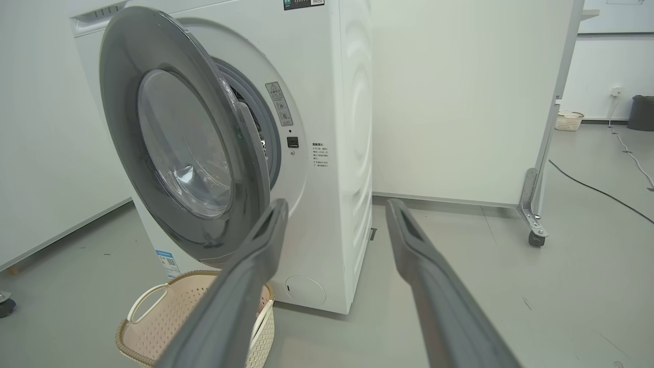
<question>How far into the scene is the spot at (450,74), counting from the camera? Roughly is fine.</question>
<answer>79 centimeters</answer>
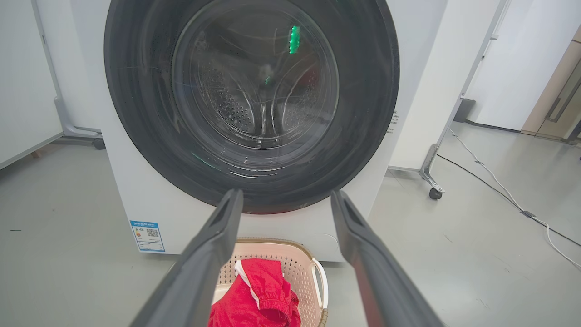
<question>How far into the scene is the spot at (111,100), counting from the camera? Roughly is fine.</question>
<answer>35 centimeters</answer>
